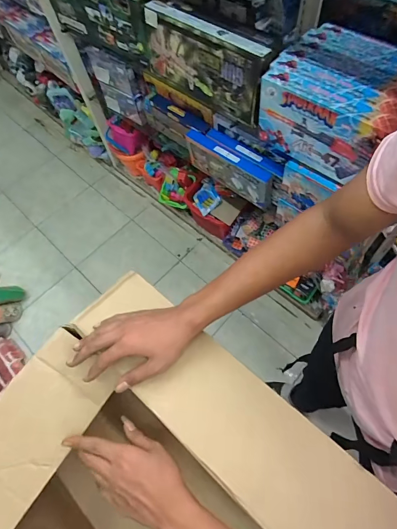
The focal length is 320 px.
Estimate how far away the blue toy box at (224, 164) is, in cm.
115.7
